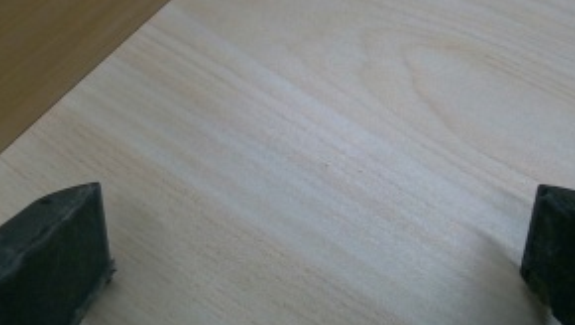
Say the depth of the surface at x=66, y=272.
(A) 0.208 m (B) 0.119 m (C) 0.039 m (D) 0.068 m
Answer: D
Is the distance from the camera to the surface at x=310, y=4 greater than the distance to the surface at x=177, y=284?
(A) Yes (B) No
Answer: A
Does the camera see the surface at x=328, y=14 from a shorter distance than the surface at x=2, y=58?
(A) Yes (B) No
Answer: B
Depth estimate for the surface at x=171, y=211, please.
(A) 0.219 m (B) 0.048 m (C) 0.023 m (D) 0.103 m
Answer: D
Tell me the distance from the viewpoint to the surface at x=16, y=163.
(A) 0.108 m (B) 0.193 m
Answer: A
Now find how far the surface at x=16, y=163 is from the surface at x=2, y=58.
(A) 0.075 m (B) 0.053 m (C) 0.038 m (D) 0.027 m
Answer: D
